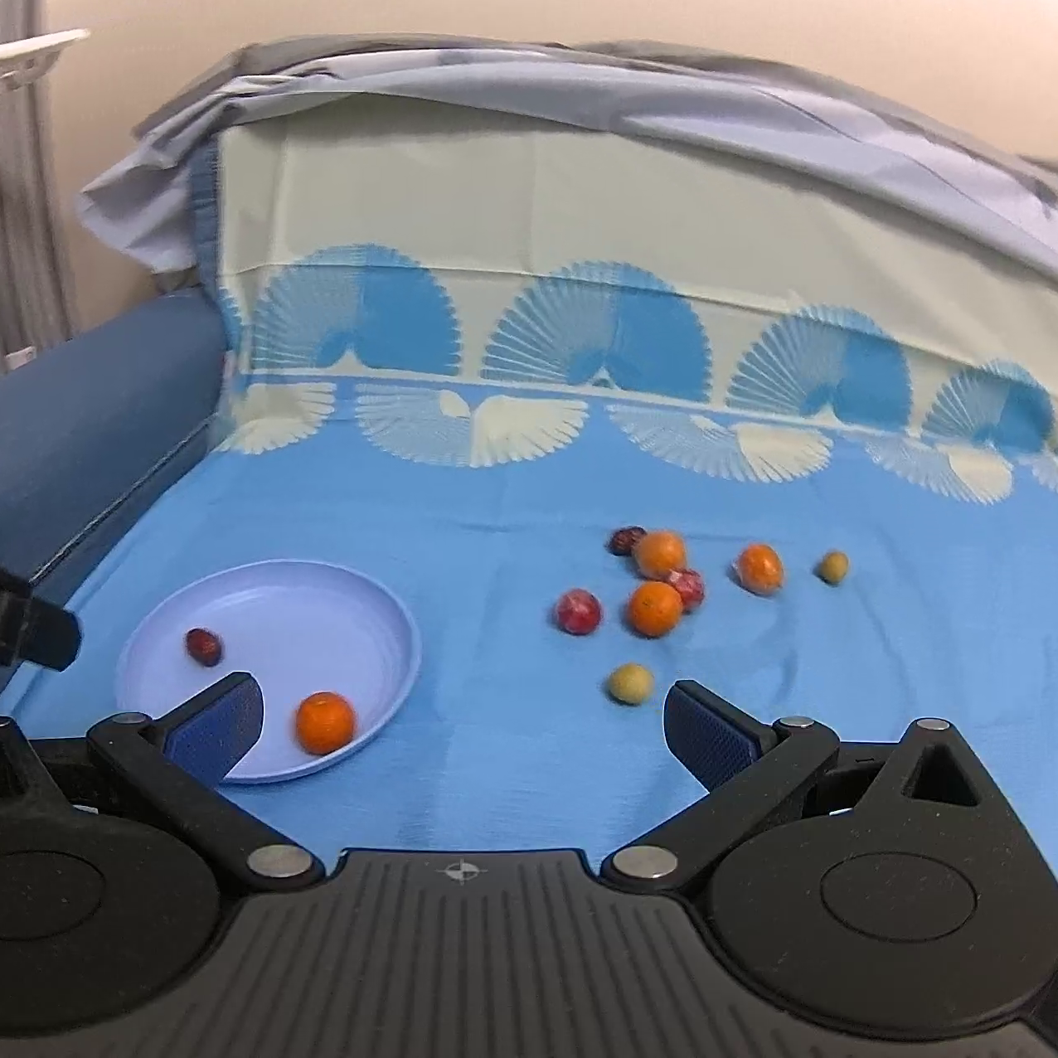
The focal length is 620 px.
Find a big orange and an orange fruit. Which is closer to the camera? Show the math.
Big orange: pixel (660, 554), depth ≈ 45.3 cm
Orange fruit: pixel (324, 719), depth ≈ 32.6 cm
Compare the depths: 32.6 < 45.3
Closer: orange fruit
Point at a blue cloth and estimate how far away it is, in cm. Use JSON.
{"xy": [992, 622], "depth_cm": 38.2}
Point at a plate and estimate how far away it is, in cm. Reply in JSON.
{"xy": [305, 625], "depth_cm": 41.8}
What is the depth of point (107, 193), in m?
0.632
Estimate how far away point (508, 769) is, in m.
0.324
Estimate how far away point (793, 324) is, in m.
0.646
